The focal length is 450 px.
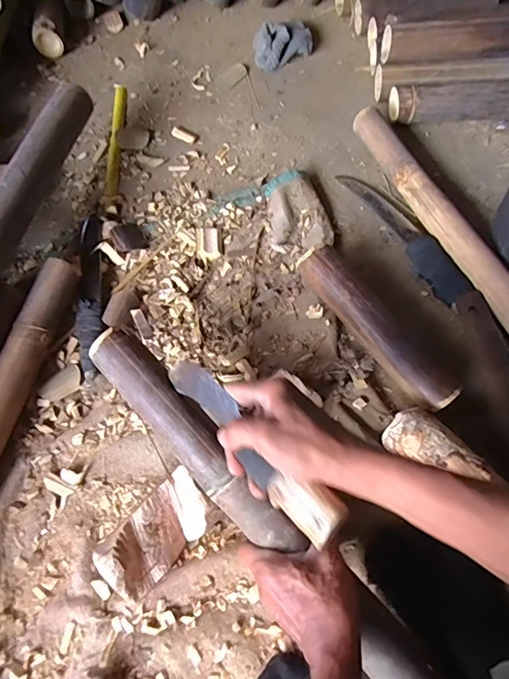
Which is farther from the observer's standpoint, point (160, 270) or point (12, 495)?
point (160, 270)

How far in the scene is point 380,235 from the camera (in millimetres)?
697

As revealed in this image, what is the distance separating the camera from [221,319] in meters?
0.639

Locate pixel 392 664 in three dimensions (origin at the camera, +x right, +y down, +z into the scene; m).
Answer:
(0.127, 0.298, 0.417)

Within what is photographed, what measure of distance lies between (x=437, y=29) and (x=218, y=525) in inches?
32.50

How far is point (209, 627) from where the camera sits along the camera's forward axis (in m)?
0.494

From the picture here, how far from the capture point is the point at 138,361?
49.6 centimetres

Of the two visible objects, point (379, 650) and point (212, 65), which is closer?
point (379, 650)

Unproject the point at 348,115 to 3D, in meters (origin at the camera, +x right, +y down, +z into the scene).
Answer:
(0.164, -0.390, 0.790)

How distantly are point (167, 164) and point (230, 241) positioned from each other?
19.5 cm

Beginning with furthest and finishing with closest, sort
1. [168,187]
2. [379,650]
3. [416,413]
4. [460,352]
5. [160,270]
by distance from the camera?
[168,187], [160,270], [460,352], [416,413], [379,650]

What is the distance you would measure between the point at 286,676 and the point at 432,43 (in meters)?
0.914

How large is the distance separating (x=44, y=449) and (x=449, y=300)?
57.4 cm

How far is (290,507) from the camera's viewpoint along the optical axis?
1.250 feet

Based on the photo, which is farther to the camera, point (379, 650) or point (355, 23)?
point (355, 23)

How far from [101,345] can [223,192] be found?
357 millimetres

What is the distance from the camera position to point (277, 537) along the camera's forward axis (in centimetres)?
45.2

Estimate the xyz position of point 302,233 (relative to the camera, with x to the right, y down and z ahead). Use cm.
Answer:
(7.4, -16.2, 69.4)

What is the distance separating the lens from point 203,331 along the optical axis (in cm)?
63.4

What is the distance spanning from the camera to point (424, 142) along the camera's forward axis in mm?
760

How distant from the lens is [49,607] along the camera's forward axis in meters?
0.500

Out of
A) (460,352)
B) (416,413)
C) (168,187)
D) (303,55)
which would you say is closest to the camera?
(416,413)

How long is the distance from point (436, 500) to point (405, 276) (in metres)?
0.397
